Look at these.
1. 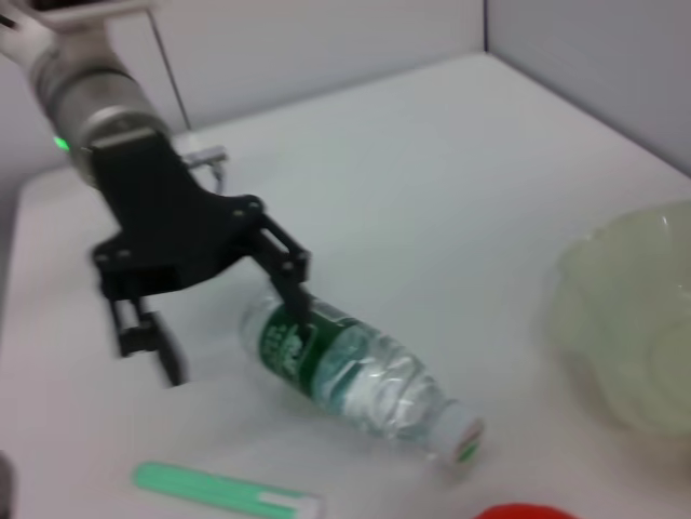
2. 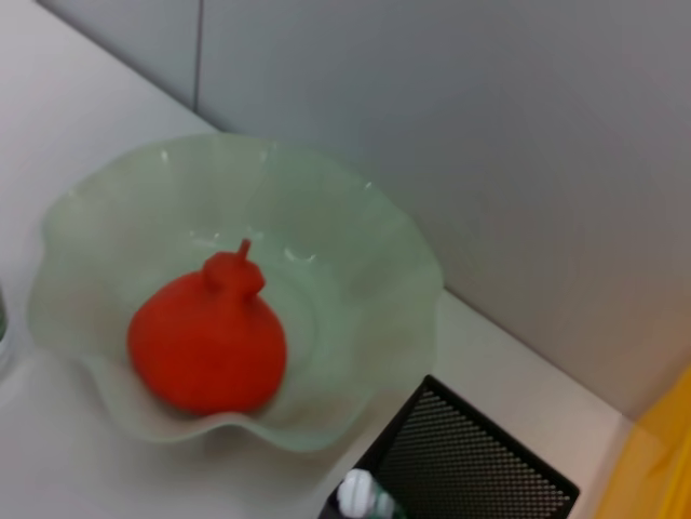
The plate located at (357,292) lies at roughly 16.5 inches from the camera.
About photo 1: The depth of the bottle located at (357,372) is 15.3 inches.
